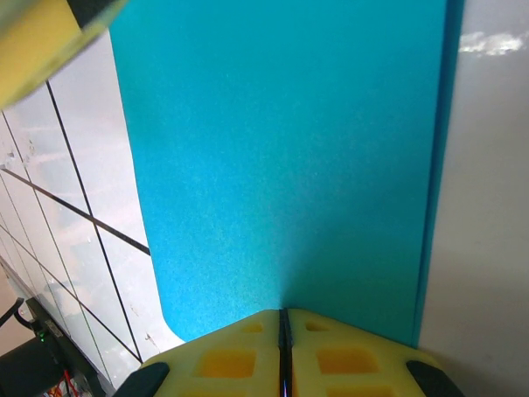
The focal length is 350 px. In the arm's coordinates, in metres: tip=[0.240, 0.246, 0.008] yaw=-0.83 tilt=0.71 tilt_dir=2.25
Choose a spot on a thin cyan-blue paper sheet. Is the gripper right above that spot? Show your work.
Thin cyan-blue paper sheet: at (281, 106)
Going straight down, the gripper lands at: (290, 324)
Error right in the picture ≈ 0.000 m
Error up in the picture ≈ 0.059 m
Picture right, in the arm's axes = (cos(yaw), sin(yaw)) = (cos(-0.83), sin(-0.83)) = (0.675, -0.738)
Picture up, in the arm's axes = (-sin(yaw), cos(yaw)) = (0.738, 0.675)
Move = error right · picture right + error up · picture up = 0.000 · (0.675, -0.738) + 0.059 · (0.738, 0.675) = (0.044, 0.040) m
Goal = tip + move = (0.240, 0.246) + (0.044, 0.040) = (0.284, 0.286) m
Distance to move = √(0.044² + 0.040²) = 0.059 m
Lined up (within 0.02 m)? 0.059 ≥ 0.02, so no
